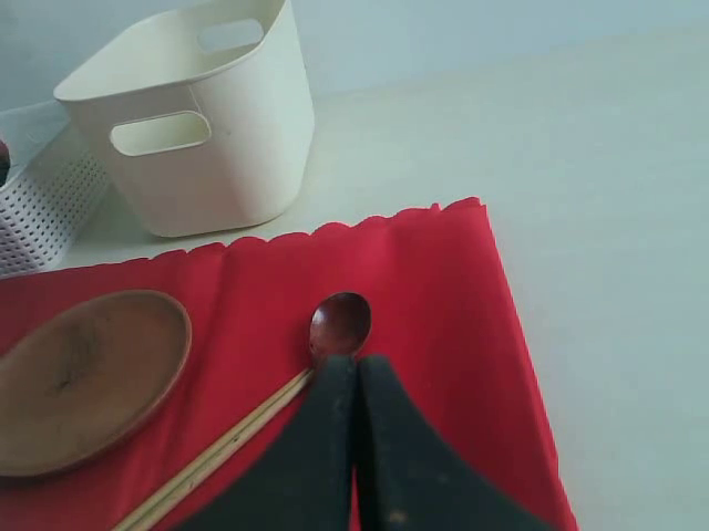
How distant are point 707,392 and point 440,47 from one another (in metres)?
0.48

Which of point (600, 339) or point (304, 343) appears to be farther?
point (304, 343)

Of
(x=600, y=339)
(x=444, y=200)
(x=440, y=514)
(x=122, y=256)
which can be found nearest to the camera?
(x=440, y=514)

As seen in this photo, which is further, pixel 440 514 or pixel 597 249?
pixel 597 249

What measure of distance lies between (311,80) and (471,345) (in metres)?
0.46

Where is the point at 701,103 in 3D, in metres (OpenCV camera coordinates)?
(0.305, -0.123, 0.482)

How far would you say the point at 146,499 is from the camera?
29.1 centimetres

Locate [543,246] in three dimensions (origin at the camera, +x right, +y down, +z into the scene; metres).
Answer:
(0.134, 0.002, 0.384)

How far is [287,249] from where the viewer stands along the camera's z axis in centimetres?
43.8

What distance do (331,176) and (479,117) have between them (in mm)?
163

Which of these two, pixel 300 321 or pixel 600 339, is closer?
pixel 600 339

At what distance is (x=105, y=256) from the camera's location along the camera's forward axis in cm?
50.5

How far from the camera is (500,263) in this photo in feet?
1.21

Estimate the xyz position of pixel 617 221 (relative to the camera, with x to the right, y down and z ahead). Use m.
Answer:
(0.187, -0.016, 0.387)

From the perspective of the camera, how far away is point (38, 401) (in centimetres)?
36.2

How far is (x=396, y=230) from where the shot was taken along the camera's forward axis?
421 millimetres

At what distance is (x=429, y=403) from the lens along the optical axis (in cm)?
29.9

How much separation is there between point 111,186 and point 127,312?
0.835 ft

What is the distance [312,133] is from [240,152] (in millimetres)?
171

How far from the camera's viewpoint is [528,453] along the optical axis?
0.859 ft

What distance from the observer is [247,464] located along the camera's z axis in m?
0.30

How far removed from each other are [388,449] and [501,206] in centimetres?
37.2

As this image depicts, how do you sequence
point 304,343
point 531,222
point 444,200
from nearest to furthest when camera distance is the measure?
point 304,343
point 531,222
point 444,200
